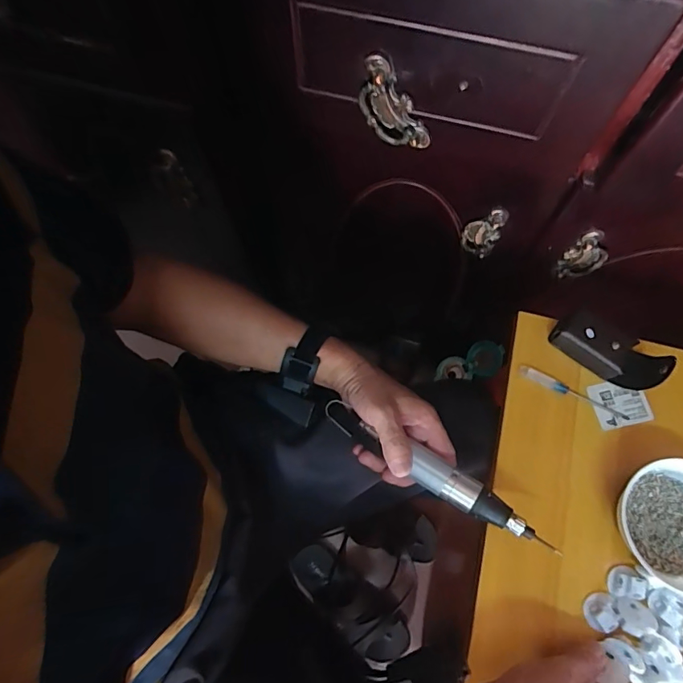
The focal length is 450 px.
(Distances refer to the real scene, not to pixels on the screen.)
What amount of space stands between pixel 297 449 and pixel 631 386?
359mm

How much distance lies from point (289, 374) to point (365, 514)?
52.3 centimetres

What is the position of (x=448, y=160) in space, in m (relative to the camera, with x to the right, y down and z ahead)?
(0.102, -0.172, 0.438)

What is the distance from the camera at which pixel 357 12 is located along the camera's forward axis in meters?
0.328

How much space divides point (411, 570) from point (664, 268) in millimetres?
649

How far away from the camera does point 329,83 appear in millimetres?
386

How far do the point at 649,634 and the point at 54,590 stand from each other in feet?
1.551

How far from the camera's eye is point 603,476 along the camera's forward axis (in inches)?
18.40

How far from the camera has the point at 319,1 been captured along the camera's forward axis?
325 mm

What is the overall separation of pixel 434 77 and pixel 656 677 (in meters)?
0.535

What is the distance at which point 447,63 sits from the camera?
1.109ft

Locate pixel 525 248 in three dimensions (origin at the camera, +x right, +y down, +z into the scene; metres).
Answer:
(0.214, -0.107, 0.531)

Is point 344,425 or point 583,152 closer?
point 583,152

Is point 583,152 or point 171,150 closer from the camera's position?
point 583,152

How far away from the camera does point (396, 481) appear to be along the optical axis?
1.458 ft

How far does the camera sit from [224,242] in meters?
0.618

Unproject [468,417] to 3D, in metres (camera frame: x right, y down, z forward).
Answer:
(0.142, 0.085, 0.506)

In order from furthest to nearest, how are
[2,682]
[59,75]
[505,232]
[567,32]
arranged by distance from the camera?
[505,232] → [59,75] → [567,32] → [2,682]

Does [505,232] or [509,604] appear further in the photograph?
[505,232]

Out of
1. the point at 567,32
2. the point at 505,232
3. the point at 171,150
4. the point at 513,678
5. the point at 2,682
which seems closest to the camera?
the point at 2,682

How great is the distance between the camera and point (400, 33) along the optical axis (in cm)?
32.9

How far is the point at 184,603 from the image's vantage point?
1.249 feet

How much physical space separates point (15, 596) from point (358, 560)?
2.634 feet
